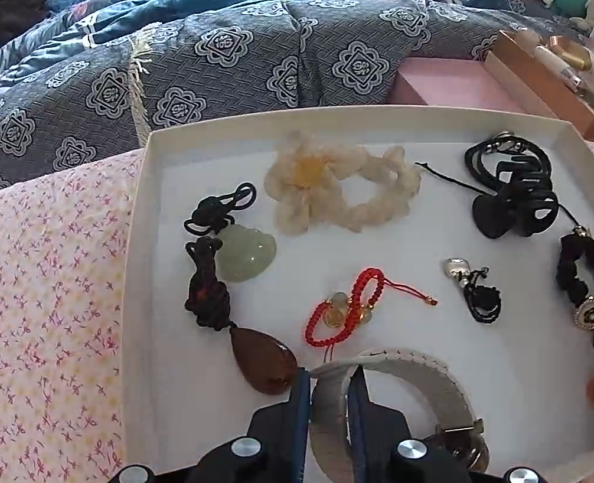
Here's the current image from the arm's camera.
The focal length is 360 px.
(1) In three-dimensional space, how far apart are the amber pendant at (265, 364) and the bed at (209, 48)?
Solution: 0.452 m
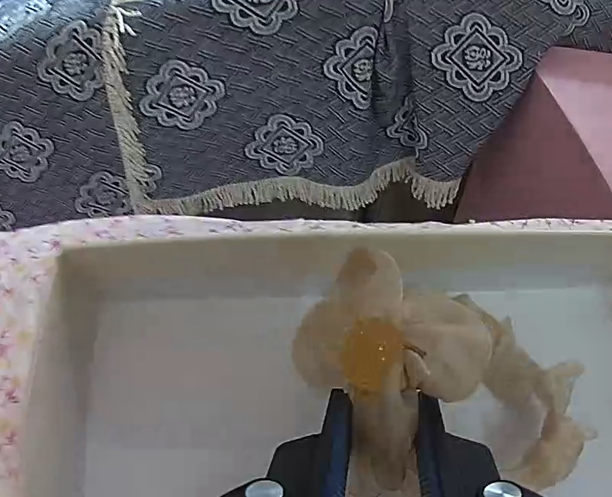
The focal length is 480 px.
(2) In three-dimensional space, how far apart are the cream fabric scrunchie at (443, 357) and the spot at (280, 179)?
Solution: 0.430 m
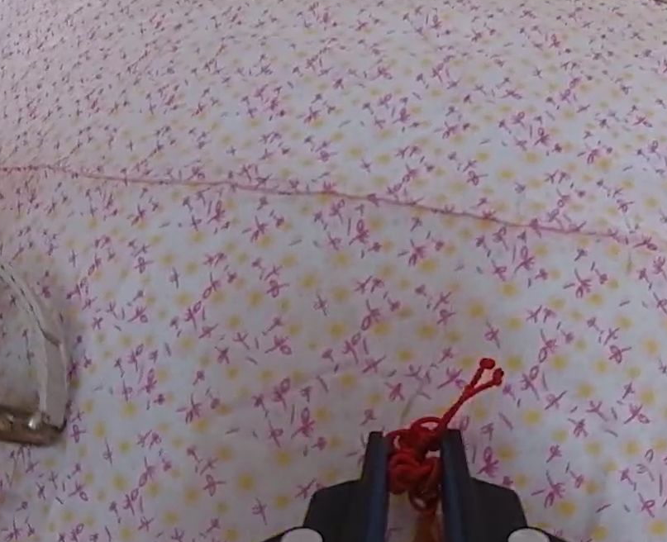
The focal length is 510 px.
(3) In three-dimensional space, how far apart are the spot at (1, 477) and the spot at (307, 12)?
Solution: 0.252 m
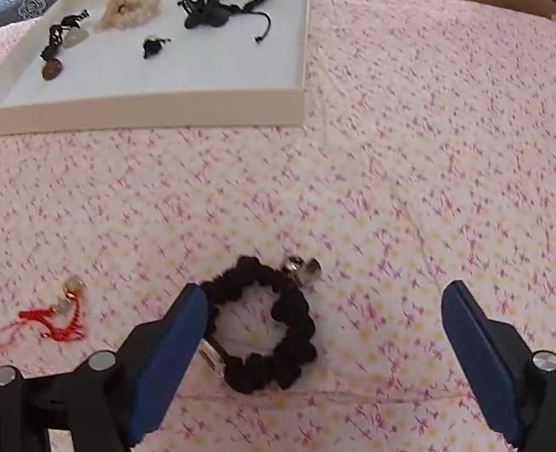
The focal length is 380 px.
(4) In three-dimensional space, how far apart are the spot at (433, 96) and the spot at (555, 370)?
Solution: 0.253 m
